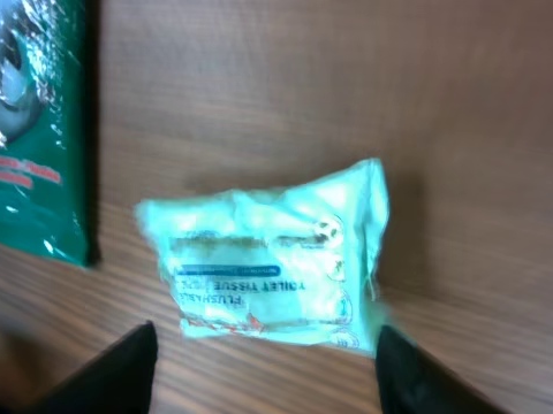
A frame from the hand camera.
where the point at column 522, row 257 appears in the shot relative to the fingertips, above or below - above
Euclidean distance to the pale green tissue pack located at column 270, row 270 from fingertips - 45 millimeters
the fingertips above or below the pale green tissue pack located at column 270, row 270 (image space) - below
